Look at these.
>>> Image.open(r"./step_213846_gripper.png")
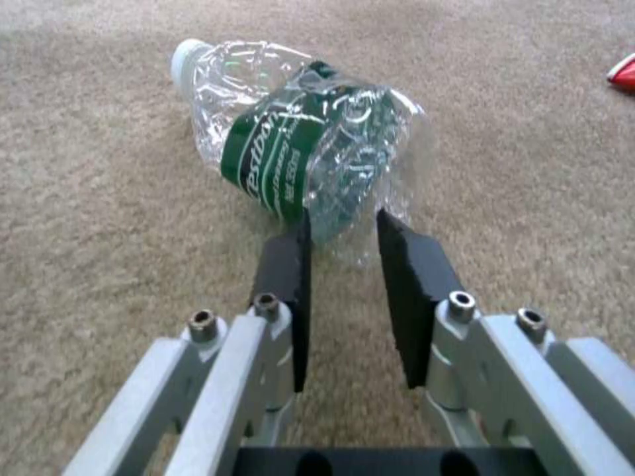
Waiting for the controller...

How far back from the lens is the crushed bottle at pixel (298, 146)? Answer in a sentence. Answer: The camera is separated from the crushed bottle at pixel (298, 146) by 13.3cm.
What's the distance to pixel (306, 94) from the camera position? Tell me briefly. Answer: In camera coordinates, pixel (306, 94) has a depth of 14.4cm.
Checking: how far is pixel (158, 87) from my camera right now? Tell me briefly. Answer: The camera depth at pixel (158, 87) is 26.6cm.
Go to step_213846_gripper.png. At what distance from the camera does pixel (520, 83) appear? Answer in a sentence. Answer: Relative to the camera, pixel (520, 83) sits at a depth of 27.3cm.
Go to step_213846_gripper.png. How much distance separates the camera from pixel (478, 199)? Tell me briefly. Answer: The distance between the lens and pixel (478, 199) is 18.5cm.
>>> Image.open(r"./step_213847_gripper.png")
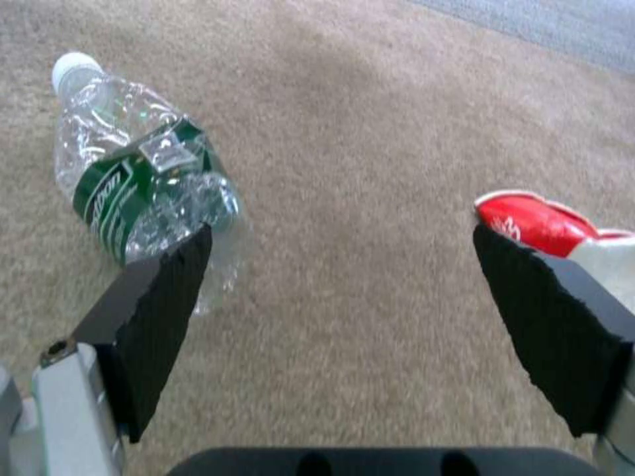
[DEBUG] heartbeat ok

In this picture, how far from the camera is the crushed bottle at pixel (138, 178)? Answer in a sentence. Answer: Seen from the camera, the crushed bottle at pixel (138, 178) lies at a depth of 16.8cm.
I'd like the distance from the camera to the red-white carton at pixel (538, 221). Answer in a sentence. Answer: The z-distance from the camera to the red-white carton at pixel (538, 221) is 24.2cm.
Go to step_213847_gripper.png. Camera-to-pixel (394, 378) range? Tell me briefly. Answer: The depth of pixel (394, 378) is 19.6cm.
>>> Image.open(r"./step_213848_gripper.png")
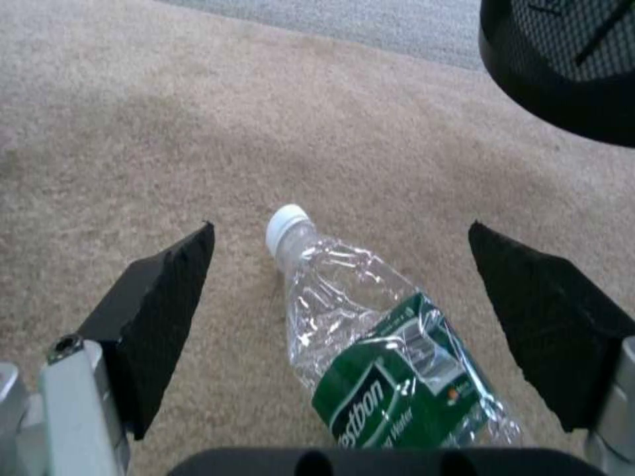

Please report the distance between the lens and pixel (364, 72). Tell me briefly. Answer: Pixel (364, 72) has a depth from the camera of 50.6cm.
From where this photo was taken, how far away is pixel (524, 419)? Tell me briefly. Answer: The camera is separated from pixel (524, 419) by 19.3cm.
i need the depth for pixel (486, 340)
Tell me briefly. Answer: Pixel (486, 340) sits 22.5cm from the camera.
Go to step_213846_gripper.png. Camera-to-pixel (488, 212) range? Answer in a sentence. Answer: As far as I can tell, pixel (488, 212) is 17.9cm from the camera.
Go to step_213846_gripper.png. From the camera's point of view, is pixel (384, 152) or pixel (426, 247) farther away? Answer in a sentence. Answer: Of pixel (426, 247) and pixel (384, 152), the one farther from the camera is pixel (384, 152).
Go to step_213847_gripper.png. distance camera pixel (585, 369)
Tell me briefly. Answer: The distance from the camera to pixel (585, 369) is 7.5cm.
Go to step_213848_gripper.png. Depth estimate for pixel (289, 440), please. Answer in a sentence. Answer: Relative to the camera, pixel (289, 440) sits at a depth of 17.0cm.
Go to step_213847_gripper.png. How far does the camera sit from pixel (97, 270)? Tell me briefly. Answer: The camera sees pixel (97, 270) at a depth of 18.8cm.
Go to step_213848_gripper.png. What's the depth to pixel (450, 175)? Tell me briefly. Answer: The distance from the camera to pixel (450, 175) is 35.3cm.
